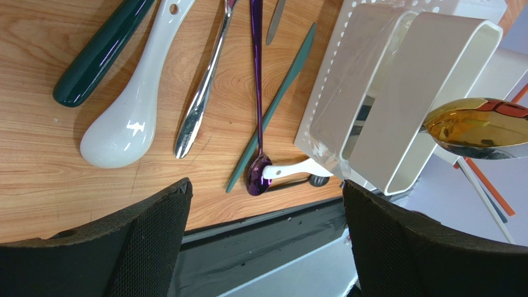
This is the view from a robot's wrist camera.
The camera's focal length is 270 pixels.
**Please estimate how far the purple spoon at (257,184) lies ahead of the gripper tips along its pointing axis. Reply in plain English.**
Projected onto the approach axis, the distance from the fingertips to the purple spoon at (257,184) comes to 8.6 centimeters.

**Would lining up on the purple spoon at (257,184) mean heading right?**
No.

